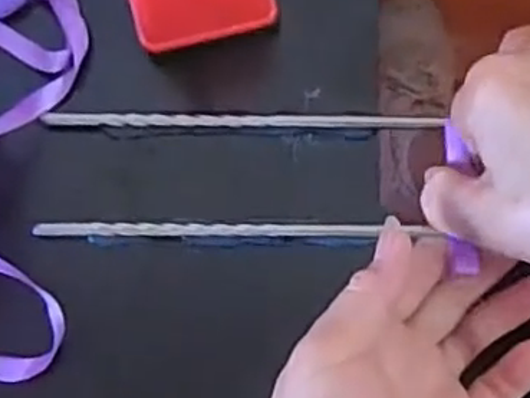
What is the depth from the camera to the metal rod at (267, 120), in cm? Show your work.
Edges: (41, 120), (446, 120)
True span across the view ≈ 17.5 cm
Span in the image = 446 − 41 = 405 px
Focal length ≈ 890 px
Distance = focal length × true span / span in the image = 890 × 17.5 / 405 = 38.5 cm
